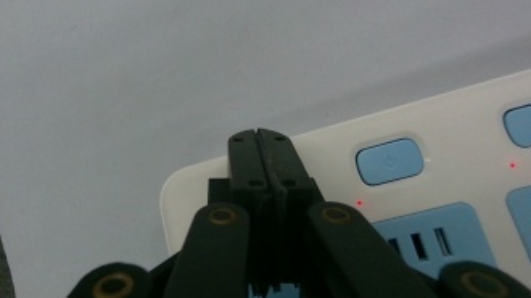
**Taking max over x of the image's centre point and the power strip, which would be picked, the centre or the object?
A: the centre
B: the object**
B: the object

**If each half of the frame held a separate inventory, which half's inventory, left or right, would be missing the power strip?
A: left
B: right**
A: left

